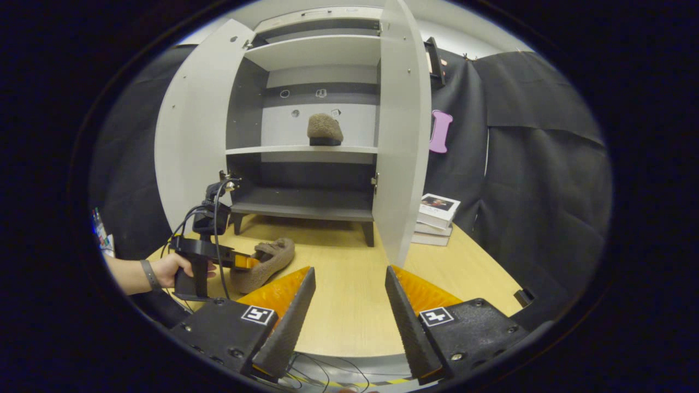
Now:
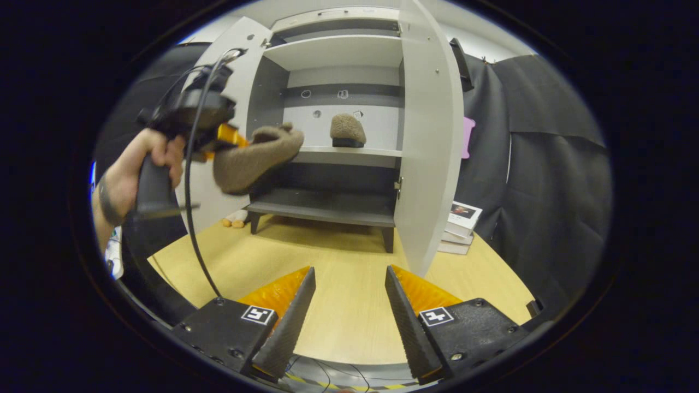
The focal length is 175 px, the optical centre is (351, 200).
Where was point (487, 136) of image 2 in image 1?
[465, 131]
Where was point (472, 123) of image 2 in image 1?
[449, 118]
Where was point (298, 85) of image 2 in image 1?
[278, 85]
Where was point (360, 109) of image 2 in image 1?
[338, 108]
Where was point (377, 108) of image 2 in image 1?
[354, 106]
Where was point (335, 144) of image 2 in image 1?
[312, 143]
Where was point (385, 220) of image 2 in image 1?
[364, 215]
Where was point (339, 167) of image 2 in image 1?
[317, 166]
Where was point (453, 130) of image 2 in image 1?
[420, 127]
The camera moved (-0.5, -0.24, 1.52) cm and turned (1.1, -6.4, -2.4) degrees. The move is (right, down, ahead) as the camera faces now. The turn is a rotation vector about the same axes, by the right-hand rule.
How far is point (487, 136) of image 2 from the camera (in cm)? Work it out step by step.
Same point in image 1: (465, 131)
Lens distortion: too large to triangulate
Depth by eye ≈ 72.3 cm
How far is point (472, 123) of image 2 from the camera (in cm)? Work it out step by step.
Same point in image 1: (449, 118)
Lens distortion: too large to triangulate
Depth by eye ≈ 72.6 cm
